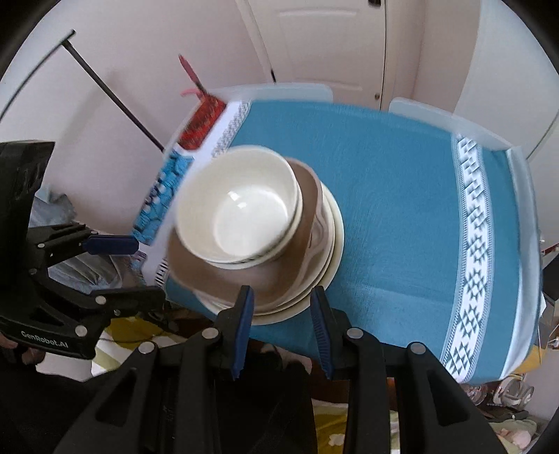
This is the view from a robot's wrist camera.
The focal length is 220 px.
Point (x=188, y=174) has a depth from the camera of 35 cm.
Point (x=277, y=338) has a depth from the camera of 26 cm.
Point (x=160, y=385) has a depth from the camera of 6 cm.
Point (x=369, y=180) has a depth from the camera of 29 cm.
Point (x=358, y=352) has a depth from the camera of 7 cm.
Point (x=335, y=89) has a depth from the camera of 121 cm.
